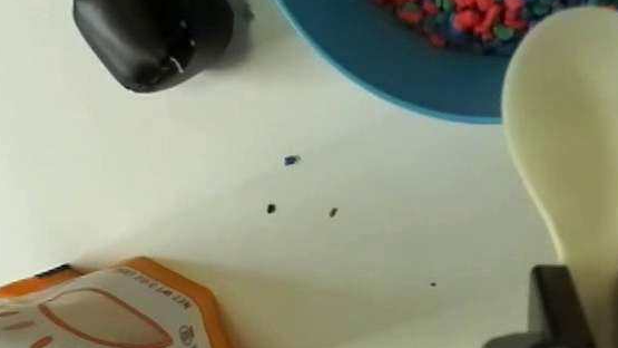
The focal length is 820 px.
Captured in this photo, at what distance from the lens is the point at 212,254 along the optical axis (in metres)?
0.41

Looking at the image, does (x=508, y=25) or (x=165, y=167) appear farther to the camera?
(x=165, y=167)

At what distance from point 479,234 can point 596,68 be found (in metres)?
0.19

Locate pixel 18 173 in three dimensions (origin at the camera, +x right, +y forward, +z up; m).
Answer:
(-0.145, 0.448, -0.001)

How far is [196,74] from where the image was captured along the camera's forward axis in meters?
0.39

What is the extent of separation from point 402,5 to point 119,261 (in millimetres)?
211

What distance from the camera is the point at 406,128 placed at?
35.2cm

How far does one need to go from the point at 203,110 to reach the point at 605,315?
0.871ft

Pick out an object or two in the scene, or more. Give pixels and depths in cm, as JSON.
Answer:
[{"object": "pale plastic spoon", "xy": [584, 110], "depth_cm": 16.6}, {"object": "blue bowl", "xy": [393, 71], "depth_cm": 29.4}]

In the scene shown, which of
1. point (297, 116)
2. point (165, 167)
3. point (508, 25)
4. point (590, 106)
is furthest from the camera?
point (165, 167)

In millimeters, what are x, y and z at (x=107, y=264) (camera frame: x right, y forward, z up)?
(-101, 438, -47)

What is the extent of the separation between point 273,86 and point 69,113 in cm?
11.1

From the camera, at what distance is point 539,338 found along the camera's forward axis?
13.6 cm

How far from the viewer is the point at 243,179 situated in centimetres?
39.2

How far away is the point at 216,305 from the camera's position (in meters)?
0.41

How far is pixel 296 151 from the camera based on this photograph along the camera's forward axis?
0.38 metres

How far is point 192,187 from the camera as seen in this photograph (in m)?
0.41

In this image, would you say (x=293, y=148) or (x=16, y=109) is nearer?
(x=293, y=148)
